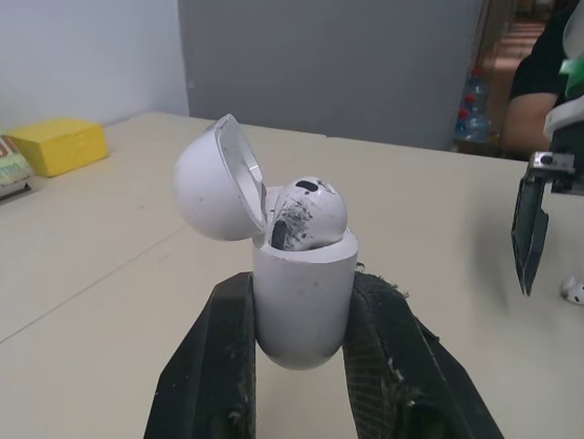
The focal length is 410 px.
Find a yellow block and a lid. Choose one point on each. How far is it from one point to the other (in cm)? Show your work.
Yellow block: at (58, 146), depth ~ 53.0 cm
Lid: at (220, 191), depth ~ 6.9 cm
Offset across the image ~ 29.2 cm
Depth offset = 53.0 - 6.9 = 46.1 cm
Distance = sqrt(offset across the image**2 + depth offset**2) = sqrt(29.2**2 + 46.1**2) = 54.6 cm
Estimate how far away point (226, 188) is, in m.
0.068
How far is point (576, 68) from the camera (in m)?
0.251
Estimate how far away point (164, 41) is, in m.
0.780
